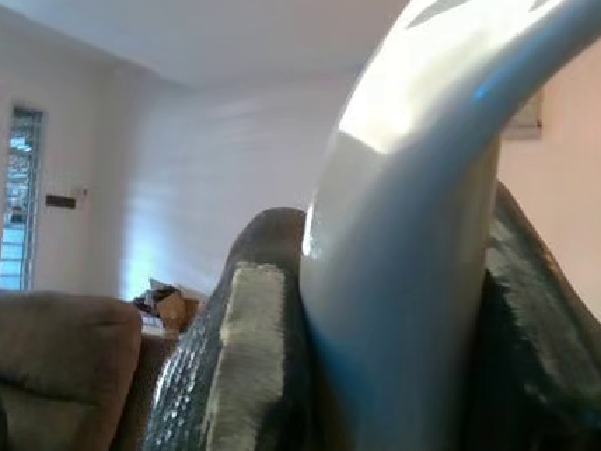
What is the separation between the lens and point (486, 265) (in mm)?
68

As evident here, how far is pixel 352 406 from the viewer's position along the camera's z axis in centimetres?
6.9

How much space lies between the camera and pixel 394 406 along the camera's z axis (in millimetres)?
68

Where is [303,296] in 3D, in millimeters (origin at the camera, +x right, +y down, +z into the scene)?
(0, 9, 70)

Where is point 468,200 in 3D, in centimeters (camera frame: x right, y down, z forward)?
(1.7, -0.3, 5.9)

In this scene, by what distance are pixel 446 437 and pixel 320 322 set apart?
22 millimetres

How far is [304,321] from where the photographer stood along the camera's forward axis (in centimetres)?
6.9

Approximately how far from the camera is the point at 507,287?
0.07 metres

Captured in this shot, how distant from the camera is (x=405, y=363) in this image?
6.5 centimetres

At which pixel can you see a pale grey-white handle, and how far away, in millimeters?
(405, 279), 60 millimeters

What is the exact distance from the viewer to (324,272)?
0.218 ft

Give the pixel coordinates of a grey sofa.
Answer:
[2, 362]

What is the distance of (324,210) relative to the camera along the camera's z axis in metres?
0.07

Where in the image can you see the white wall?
(210,153)

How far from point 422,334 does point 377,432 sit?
1.5 cm
